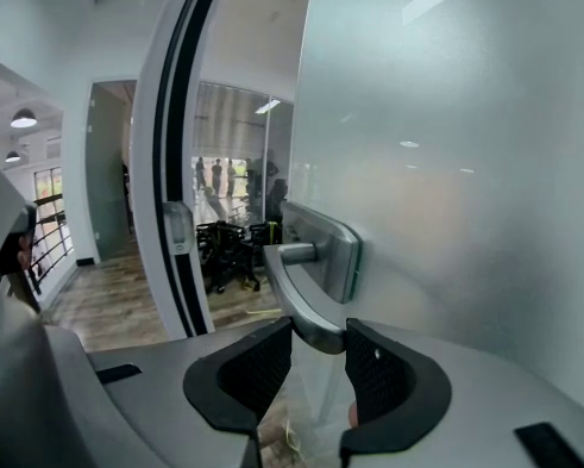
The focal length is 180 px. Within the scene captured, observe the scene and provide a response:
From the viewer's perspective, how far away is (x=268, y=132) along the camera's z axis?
2.593 meters

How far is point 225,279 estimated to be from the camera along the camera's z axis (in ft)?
5.264

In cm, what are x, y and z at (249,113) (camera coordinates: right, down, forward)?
(-66.5, -176.7, 235.8)

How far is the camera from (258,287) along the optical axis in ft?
5.102

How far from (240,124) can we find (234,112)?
0.625ft

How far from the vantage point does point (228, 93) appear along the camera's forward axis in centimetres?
209.2

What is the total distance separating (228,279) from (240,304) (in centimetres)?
33.6

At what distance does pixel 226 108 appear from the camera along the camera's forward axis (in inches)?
84.93

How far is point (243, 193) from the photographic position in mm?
2620

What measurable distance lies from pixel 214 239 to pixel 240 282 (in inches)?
20.60

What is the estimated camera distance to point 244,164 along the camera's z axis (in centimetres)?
253.1

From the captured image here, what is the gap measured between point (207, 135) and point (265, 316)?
2295 mm

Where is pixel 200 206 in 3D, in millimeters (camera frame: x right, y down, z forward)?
(-1229, -360, 2291)

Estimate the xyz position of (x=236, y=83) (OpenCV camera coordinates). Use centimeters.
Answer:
(-83.7, -209.7, 206.9)

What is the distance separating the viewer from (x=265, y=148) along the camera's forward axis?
2633 millimetres

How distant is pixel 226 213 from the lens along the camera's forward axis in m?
2.528

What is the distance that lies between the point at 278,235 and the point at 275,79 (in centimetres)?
245.0
